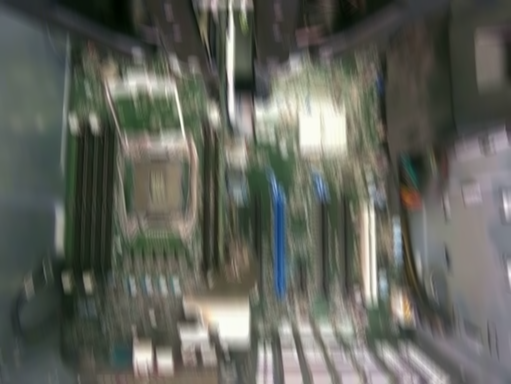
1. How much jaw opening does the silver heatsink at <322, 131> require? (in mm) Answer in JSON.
{"estimate_mm": 44}
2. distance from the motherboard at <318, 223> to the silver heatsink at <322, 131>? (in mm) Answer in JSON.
{"estimate_mm": 87}
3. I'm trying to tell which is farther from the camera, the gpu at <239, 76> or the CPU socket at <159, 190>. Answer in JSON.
{"estimate": "CPU socket"}
